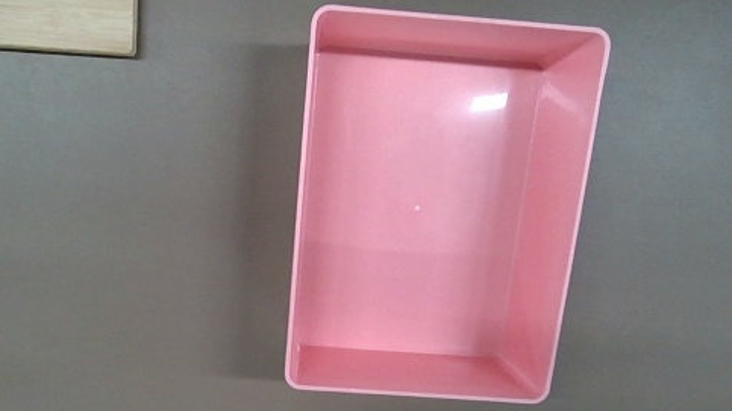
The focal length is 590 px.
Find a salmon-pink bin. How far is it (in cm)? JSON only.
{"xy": [450, 125], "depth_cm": 56.4}
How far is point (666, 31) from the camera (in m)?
0.537
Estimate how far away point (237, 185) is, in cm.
57.4
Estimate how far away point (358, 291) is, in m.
0.602
